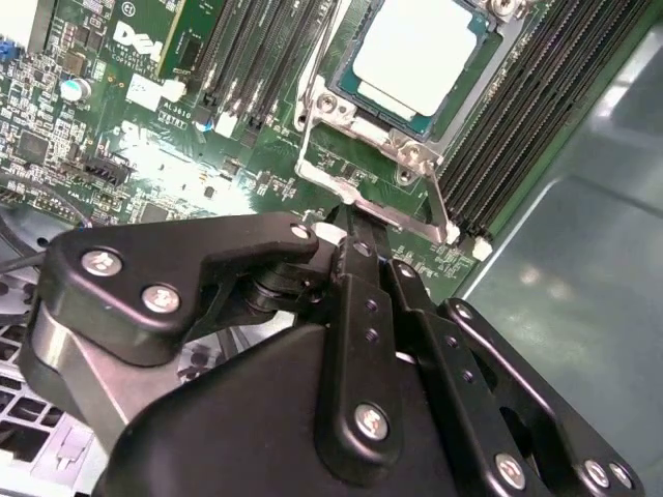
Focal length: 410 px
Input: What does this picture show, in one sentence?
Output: It shows a black robotic gripper reaching toward the processor socket area of a green computer motherboard.
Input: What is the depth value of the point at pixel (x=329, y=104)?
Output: About 17.9 centimetres.
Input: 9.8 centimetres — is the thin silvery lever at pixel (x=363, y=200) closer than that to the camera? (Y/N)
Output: N.
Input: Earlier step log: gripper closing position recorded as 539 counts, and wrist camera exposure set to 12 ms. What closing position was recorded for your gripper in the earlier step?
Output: 539 counts
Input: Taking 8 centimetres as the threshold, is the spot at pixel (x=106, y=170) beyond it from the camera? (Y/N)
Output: Y.
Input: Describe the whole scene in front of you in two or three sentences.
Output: A green Dell circuit board sits inside a metal chassis, with a processor in its socket and rows of dark memory slots on either side. My black gripper, fastened with silver screws, reaches in from the bottom of the view. Its fingertips are close to the metal lever by the processor socket.
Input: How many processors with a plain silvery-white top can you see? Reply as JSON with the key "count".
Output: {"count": 1}
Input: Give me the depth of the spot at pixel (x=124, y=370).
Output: About 6.5 centimetres.
